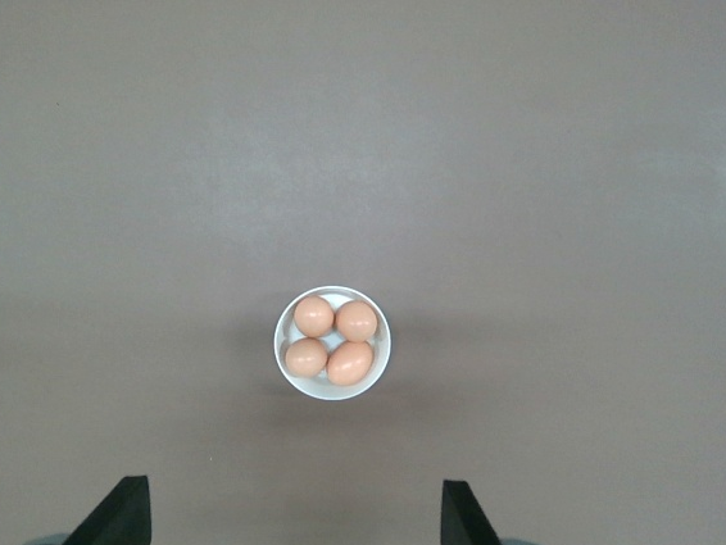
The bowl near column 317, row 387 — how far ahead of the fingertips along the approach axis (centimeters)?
35.7 centimeters or so.
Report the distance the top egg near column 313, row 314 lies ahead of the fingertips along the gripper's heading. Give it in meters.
Around 0.342 meters to go.
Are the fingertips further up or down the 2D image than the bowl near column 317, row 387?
The fingertips are further down in the 2D image.
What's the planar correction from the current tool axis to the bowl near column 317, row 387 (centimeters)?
You'd move 0.2 centimeters to the left and 6.4 centimeters down.
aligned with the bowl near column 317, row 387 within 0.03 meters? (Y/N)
N.
